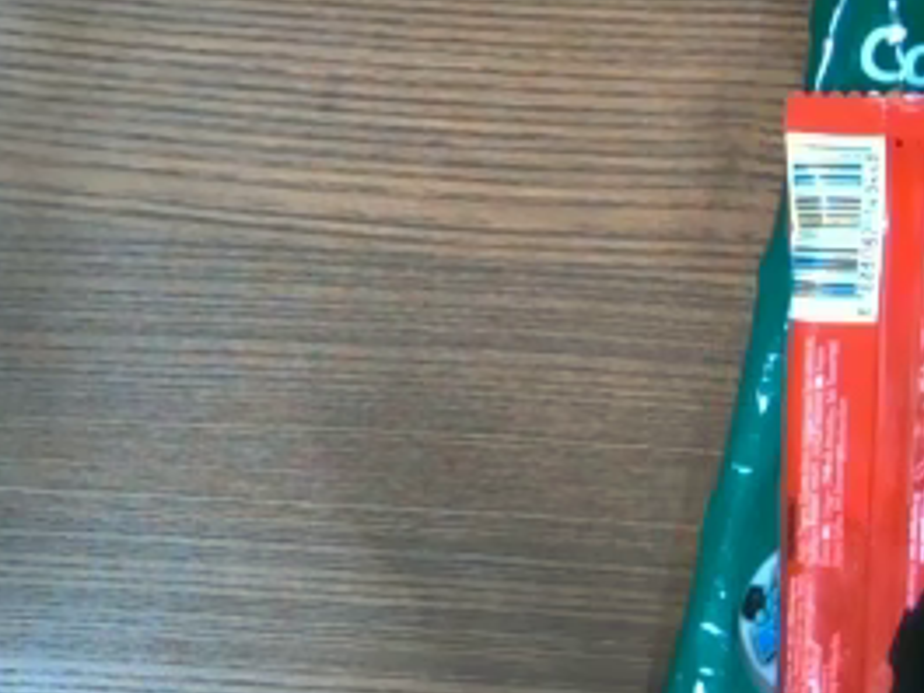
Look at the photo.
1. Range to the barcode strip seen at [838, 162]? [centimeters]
Approximately 19.3 cm.
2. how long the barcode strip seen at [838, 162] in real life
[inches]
Approximately 1.2 in.
